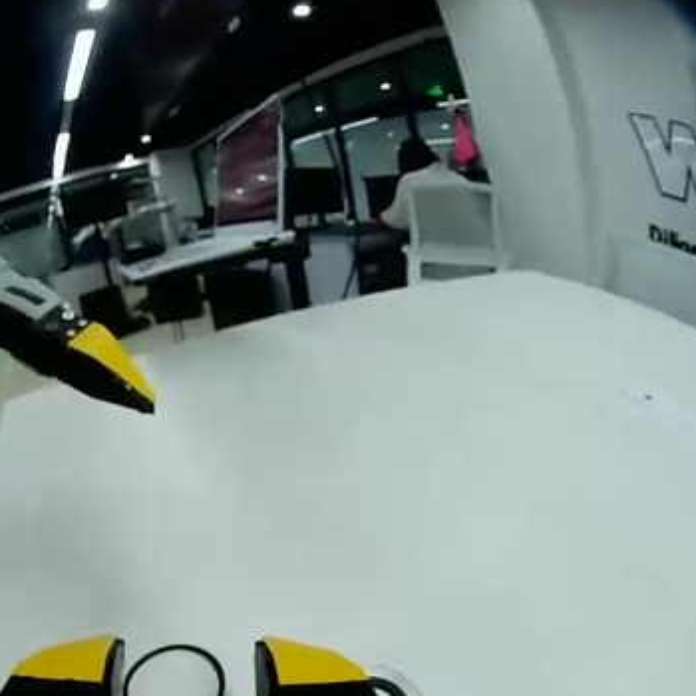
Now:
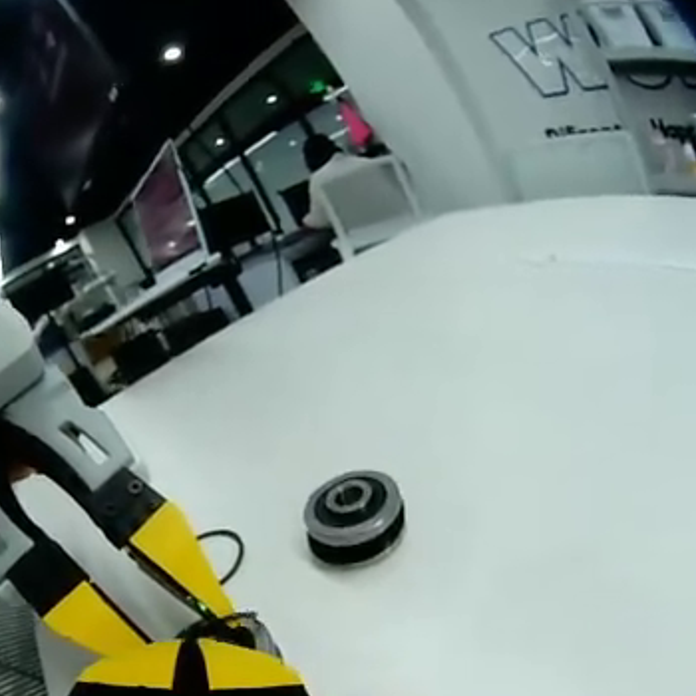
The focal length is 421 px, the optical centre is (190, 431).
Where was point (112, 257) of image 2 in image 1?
[177, 185]
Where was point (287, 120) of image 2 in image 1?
[394, 111]
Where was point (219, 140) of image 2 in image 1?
[319, 107]
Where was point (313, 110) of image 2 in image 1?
[424, 111]
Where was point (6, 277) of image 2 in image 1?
[66, 176]
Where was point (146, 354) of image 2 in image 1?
[182, 297]
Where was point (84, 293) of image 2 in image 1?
[138, 213]
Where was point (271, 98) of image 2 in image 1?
[385, 85]
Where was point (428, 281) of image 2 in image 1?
[511, 358]
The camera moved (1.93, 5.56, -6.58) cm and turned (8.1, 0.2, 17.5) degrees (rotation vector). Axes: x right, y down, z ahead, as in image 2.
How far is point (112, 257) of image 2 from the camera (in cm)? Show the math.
In image 1: (177, 185)
Lens distortion: too large to triangulate
Depth ≈ 473.2 cm
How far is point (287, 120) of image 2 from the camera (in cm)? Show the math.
In image 1: (394, 111)
Lens distortion: too large to triangulate
Depth ≈ 278.4 cm
